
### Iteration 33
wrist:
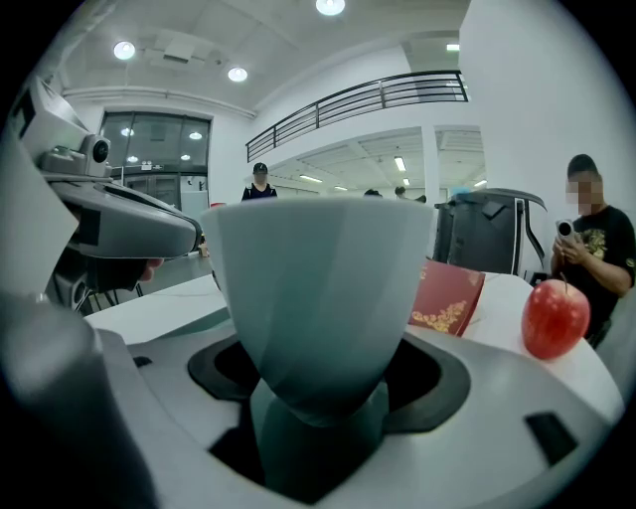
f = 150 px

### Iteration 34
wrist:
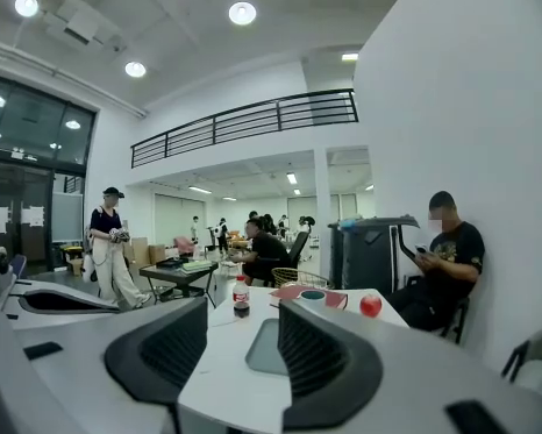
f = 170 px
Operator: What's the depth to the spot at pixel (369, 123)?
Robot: approx. 2.60m
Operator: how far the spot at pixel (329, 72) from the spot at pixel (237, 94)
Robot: approx. 2.86m
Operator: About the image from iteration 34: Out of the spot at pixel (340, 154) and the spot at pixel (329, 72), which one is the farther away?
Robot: the spot at pixel (329, 72)
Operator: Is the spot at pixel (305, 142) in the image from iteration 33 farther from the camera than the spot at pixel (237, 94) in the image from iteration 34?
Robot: no
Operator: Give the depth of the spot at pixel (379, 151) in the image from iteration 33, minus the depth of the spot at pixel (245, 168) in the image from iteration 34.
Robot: -1.09m
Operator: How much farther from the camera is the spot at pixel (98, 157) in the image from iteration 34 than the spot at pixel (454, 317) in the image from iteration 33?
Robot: 3.30m
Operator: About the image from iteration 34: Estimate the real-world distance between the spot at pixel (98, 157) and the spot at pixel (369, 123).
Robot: approx. 6.56m
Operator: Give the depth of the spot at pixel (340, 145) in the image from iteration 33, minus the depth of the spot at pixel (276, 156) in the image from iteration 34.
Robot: -0.65m
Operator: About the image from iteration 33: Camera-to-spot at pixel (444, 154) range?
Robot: approx. 2.70m
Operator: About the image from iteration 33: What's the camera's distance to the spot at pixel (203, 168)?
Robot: approx. 3.95m
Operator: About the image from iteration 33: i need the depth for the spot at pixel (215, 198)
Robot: approx. 4.22m
